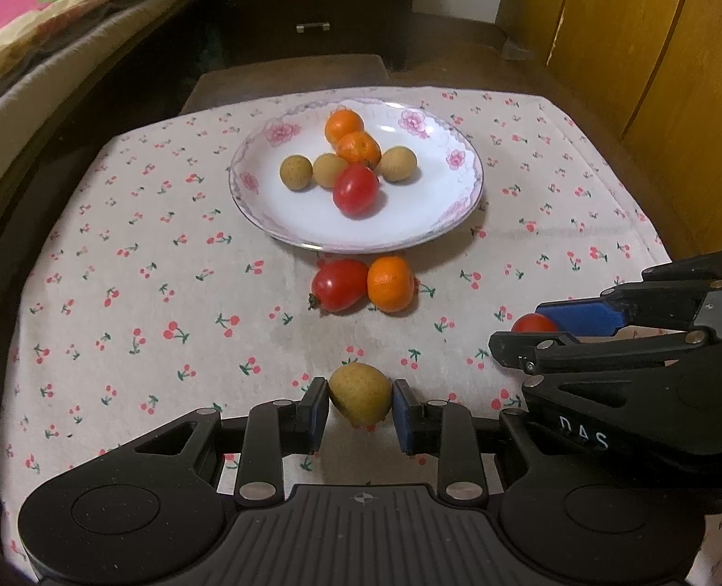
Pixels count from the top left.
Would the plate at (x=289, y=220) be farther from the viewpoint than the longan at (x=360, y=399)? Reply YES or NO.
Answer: YES.
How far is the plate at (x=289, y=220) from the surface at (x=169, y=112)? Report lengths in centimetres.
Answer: 53.0 centimetres.
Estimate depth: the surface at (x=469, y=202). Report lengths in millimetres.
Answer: 217 millimetres.
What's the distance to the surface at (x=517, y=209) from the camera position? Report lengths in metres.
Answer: 0.263 metres.
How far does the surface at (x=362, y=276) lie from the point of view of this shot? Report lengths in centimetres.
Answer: 20.2 centimetres.
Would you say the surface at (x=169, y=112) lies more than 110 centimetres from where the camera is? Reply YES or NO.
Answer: NO.
